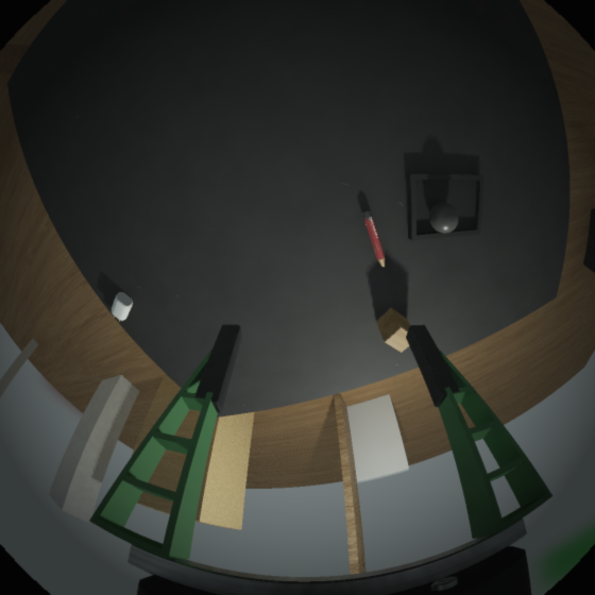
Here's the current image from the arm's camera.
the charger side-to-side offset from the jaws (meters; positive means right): -0.300
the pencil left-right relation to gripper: right
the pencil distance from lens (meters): 0.275
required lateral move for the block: right
